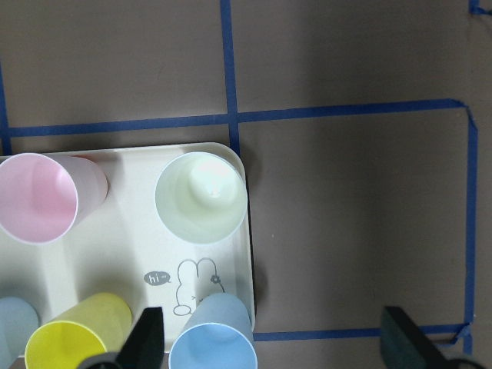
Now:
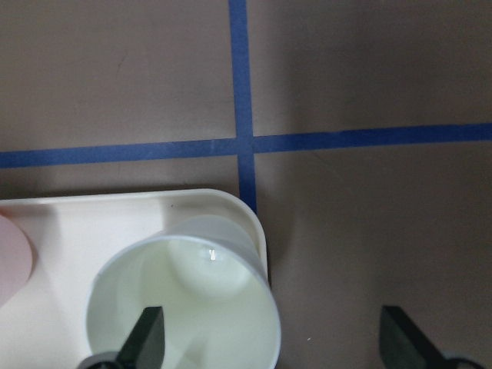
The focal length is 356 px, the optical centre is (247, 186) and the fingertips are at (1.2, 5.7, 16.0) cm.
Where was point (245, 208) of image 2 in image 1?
[233, 153]
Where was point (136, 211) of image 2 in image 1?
[169, 156]
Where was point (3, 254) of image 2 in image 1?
[90, 182]
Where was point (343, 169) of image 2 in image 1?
[289, 131]
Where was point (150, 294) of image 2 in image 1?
[179, 200]
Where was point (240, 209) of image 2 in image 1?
[230, 154]
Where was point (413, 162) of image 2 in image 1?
[330, 127]
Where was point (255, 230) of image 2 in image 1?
[239, 166]
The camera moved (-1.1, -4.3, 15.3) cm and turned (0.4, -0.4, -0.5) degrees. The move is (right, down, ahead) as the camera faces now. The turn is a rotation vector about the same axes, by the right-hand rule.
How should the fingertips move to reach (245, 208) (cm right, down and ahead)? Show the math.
Same point in image 1: (233, 153)
Lens distortion: small
With the camera's turn undone = (233, 153) rotated by (-0.4, 0.4, 0.5) degrees = (236, 155)
Disparity in y = 155 - 208 = -53 px
Pixels from centre = 155 - 186 = -31 px
Depth = (focal length × move down - pixels from centre × move ahead) / disparity = (356 × (-4.3) - (-31) × 15.3) / (-53) = (-1530.8 - (-474.3)) / (-53) = -1056.5 / (-53) = 19.9 cm
Right of the camera = (x - centre x) × depth / focal length = (245 - 247) × 19.9 / 356 = -0.1 cm
Down from the camera = (y - centre y) × depth / focal length = (208 - 186) × 19.9 / 356 = 1.2 cm
From the fingertips = (right, down, depth) - fingertips = (-0.1, 1.2, 19.9) - (1.2, 5.7, 16.0) = (-1.3, -4.5, 3.9) cm
Between the fingers? no
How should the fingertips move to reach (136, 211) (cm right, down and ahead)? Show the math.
Same point in image 1: (169, 156)
Lens distortion: small
With the camera's turn undone = (169, 156) rotated by (-0.4, 0.4, 0.5) degrees = (172, 158)
Disparity in y = 158 - 211 = -53 px
Pixels from centre = 158 - 186 = -28 px
Depth = (focal length × move down - pixels from centre × move ahead) / disparity = (356 × (-4.3) - (-28) × 15.3) / (-53) = (-1530.8 - (-428.4)) / (-53) = -1102.4 / (-53) = 20.8 cm
Right of the camera = (x - centre x) × depth / focal length = (136 - 247) × 20.8 / 356 = -6.5 cm
Down from the camera = (y - centre y) × depth / focal length = (211 - 186) × 20.8 / 356 = 1.5 cm
From the fingertips = (right, down, depth) - fingertips = (-6.5, 1.5, 20.8) - (1.2, 5.7, 16.0) = (-7.7, -4.2, 4.8) cm
Between the fingers? no
